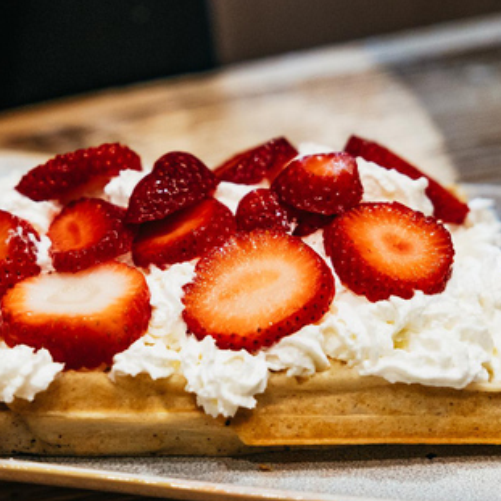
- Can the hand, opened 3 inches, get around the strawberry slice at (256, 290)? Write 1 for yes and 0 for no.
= 1
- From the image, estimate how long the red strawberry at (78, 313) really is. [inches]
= 1.5
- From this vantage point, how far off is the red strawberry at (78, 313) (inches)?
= 13.8
